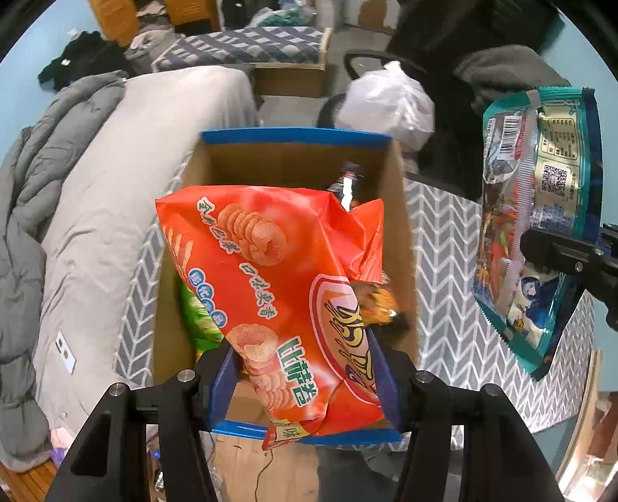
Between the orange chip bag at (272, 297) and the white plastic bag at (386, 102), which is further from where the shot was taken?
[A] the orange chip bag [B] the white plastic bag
B
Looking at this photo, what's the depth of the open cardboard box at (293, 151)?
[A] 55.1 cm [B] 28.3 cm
B
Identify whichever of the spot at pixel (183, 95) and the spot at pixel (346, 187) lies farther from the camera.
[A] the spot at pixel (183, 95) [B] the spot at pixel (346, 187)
A
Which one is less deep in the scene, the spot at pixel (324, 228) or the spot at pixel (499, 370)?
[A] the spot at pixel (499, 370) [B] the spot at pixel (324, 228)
B
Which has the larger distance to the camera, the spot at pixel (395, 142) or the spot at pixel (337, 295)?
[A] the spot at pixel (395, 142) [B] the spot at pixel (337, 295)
A
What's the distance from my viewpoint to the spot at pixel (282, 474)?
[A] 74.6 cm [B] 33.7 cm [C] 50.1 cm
A
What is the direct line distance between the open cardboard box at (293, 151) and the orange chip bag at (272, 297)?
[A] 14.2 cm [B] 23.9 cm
B
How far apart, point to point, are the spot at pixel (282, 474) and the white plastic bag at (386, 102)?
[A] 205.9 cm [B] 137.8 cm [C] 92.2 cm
B
